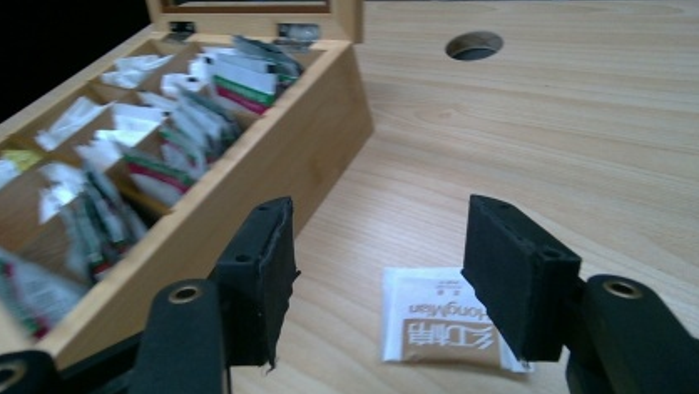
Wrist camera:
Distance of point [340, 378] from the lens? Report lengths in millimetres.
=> About 175 mm.
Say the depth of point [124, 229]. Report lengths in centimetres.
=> Around 15.5 cm.
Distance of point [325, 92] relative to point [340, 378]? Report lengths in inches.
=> It comes to 6.3 in.
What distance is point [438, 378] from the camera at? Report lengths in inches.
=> It's about 6.5 in away.
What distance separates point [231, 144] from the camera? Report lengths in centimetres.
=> 19.0 cm, roughly.
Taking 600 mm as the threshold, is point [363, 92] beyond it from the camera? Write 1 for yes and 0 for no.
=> 0
